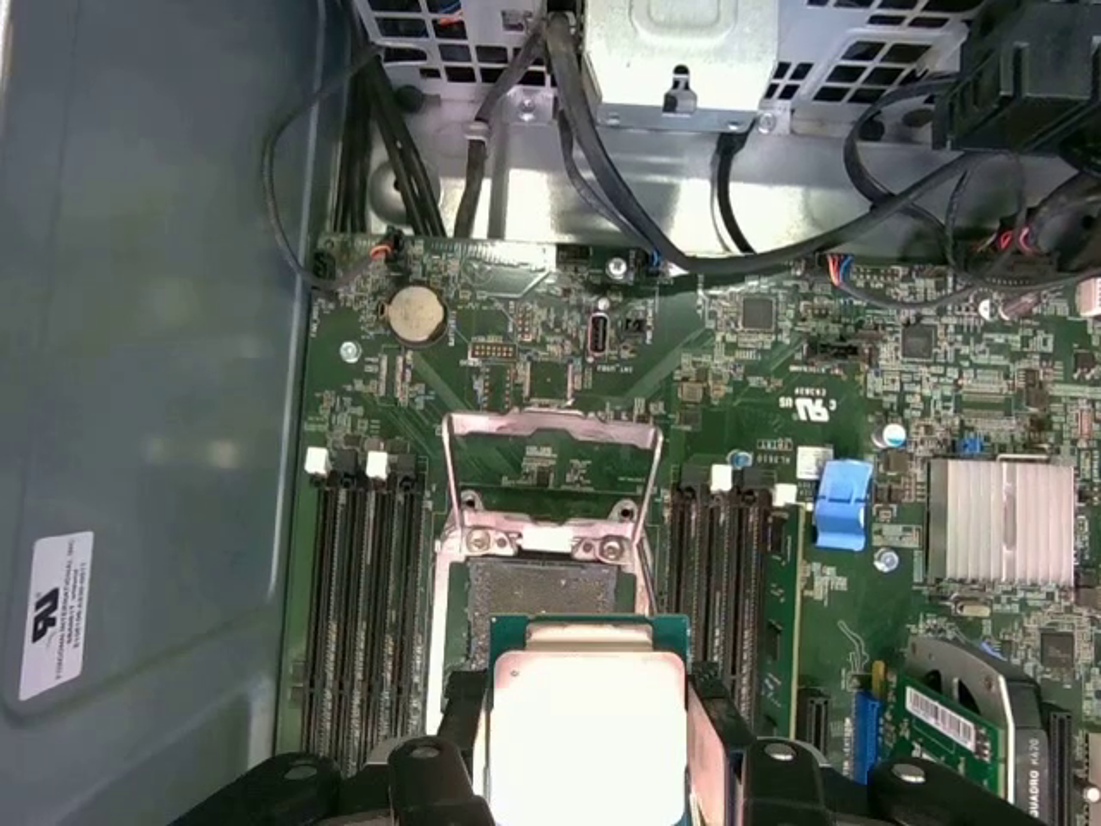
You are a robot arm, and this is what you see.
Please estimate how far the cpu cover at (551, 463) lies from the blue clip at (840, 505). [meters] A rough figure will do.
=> Looks like 0.10 meters.
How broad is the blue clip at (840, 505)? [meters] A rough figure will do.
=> That'd be about 0.02 meters.
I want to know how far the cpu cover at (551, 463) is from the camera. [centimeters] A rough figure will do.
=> I'd estimate 24 centimeters.
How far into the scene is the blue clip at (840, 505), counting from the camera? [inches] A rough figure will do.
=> Somewhere near 9 inches.
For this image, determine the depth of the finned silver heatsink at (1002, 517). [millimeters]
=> Depth: 233 millimeters.
